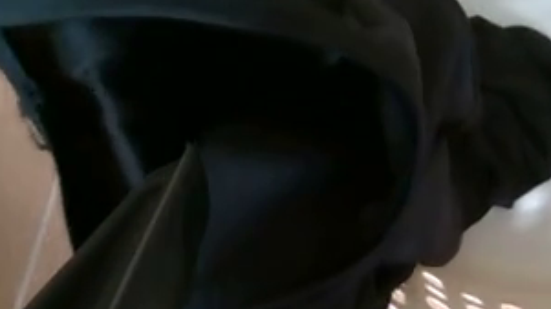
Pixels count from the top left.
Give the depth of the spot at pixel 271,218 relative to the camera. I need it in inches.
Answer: roughly 6.5 in
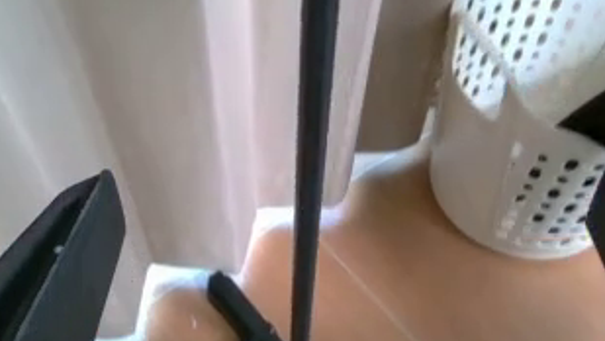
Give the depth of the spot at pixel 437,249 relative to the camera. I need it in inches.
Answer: roughly 40.2 in
